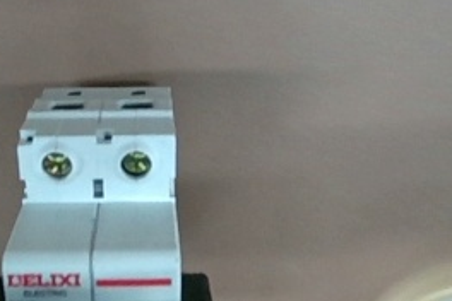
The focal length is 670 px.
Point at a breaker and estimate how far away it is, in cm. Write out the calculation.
Pixel: (91, 267)
Opposite edges: (4, 271), (180, 271)
Apparent size = 180 - 4 = 176 px
Actual size ≈ 3.5 cm
Depth = focal length × actual size / apparent size = 670 × 3.5 / 176 = 13.3 cm
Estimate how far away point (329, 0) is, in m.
0.193
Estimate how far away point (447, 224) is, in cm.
21.5
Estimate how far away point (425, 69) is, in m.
0.198
